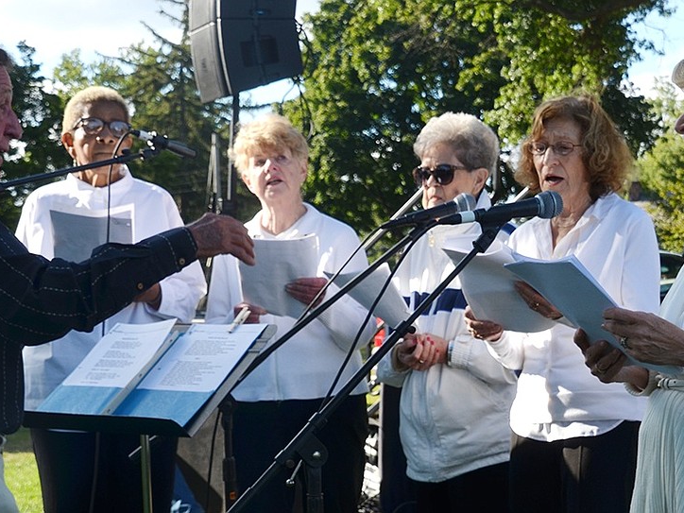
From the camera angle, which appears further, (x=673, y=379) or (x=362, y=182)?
(x=362, y=182)

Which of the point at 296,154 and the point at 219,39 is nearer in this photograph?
the point at 296,154

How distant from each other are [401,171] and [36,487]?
22086 millimetres

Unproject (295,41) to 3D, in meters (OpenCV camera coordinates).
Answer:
(-0.29, -1.32, 6.26)

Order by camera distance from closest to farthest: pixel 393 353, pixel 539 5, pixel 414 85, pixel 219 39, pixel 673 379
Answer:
1. pixel 673 379
2. pixel 393 353
3. pixel 219 39
4. pixel 539 5
5. pixel 414 85

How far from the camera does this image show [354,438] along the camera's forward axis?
428cm

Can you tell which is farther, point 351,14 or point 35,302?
point 351,14

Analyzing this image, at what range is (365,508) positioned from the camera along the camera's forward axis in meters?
6.58

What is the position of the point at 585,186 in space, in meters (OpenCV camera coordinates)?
(0.92, -0.26, 3.81)

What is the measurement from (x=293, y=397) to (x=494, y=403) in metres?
0.83

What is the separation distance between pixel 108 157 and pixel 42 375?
1.03 metres

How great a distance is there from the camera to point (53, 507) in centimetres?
437

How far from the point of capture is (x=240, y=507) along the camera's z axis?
2.59 metres

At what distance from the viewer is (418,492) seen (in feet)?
13.4

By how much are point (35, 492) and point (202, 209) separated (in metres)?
27.3

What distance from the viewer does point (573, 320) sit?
2.42m

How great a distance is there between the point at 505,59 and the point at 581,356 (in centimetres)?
2068

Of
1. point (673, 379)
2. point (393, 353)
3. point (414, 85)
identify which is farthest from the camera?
point (414, 85)

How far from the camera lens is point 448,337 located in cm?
412

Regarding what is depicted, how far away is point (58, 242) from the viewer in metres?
4.27

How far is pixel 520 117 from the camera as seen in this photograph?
18617 millimetres

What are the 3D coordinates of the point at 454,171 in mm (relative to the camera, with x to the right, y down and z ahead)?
(479, -361, 4310)

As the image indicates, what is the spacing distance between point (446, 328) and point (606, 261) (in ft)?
2.67
